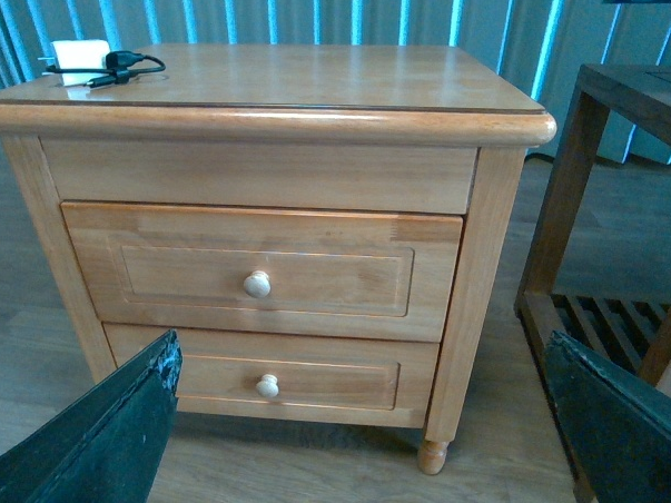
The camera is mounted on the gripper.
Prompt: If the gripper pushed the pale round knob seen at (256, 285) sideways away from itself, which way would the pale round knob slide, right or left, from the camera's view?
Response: left

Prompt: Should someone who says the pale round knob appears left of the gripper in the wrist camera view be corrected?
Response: no

